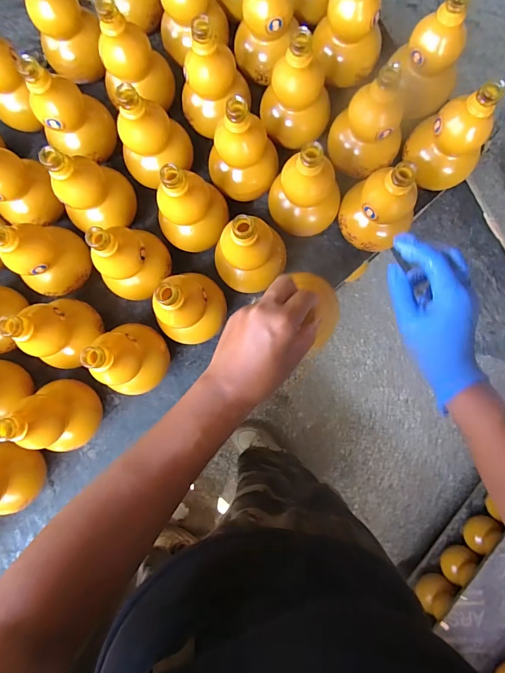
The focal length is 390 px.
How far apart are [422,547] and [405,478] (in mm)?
213

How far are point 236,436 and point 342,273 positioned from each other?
2.502 ft

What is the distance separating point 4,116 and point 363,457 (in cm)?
122.1

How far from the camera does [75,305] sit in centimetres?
56.0

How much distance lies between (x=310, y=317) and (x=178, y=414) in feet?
0.53

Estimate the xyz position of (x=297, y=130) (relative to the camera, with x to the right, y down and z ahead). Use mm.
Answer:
(67, -309, 581)

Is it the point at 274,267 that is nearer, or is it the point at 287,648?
the point at 287,648

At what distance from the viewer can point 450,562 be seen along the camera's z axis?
105.4 centimetres

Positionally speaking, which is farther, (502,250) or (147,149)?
(502,250)

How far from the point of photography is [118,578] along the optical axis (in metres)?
0.26

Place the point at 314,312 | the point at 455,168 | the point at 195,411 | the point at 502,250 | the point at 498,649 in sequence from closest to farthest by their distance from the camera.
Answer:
the point at 195,411
the point at 314,312
the point at 455,168
the point at 502,250
the point at 498,649

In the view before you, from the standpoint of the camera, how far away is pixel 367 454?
124.6 centimetres

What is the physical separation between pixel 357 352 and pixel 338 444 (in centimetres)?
30.7

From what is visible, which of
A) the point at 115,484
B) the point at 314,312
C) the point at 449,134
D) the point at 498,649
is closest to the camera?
the point at 115,484

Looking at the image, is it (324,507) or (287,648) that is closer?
(287,648)

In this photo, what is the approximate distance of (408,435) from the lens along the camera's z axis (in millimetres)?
1247

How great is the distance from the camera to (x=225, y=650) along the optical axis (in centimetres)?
28.1

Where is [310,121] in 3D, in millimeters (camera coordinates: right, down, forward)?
(87, -319, 577)

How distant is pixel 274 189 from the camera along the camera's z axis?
56.1 centimetres

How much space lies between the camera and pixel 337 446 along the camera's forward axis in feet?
4.11

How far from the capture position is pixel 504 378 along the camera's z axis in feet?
4.05

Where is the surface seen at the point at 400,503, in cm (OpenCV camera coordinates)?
(46.7, 52.7, 122.1)

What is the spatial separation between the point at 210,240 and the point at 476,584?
39.60 inches
